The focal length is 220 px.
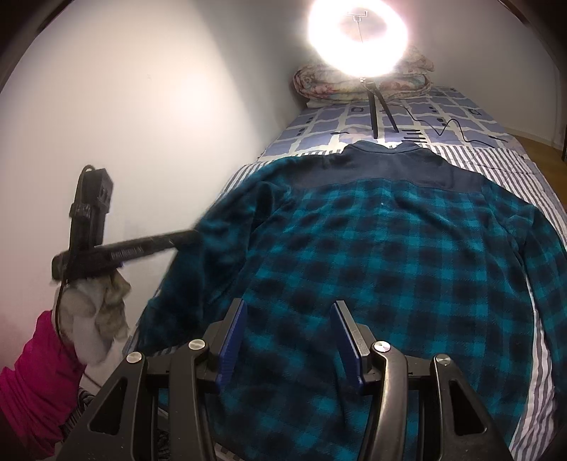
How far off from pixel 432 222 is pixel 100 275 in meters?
0.48

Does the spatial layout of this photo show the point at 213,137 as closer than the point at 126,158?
No

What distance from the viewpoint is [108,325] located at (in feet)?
0.65

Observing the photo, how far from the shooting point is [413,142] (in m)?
0.53

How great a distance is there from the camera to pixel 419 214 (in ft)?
1.08

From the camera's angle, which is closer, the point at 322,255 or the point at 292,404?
the point at 292,404

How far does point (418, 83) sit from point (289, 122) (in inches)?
30.20

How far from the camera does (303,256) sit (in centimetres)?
36.8

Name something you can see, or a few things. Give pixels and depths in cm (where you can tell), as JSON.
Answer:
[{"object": "folded quilt", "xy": [319, 84], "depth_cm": 95.4}, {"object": "white wall", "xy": [141, 124], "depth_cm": 40.9}, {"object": "striped bed", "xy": [524, 166]}, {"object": "tripod", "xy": [358, 32]}]

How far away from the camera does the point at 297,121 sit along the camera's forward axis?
1.02 metres

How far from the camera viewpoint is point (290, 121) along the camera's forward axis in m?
1.08

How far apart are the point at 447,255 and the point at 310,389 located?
0.27m

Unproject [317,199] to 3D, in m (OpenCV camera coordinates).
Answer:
(0.070, -0.097, 0.459)

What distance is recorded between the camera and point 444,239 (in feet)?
0.91

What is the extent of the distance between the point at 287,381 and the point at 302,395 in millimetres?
28

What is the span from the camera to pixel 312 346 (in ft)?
0.85

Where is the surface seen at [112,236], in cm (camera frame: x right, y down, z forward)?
(-39.9, -2.0, 39.1)
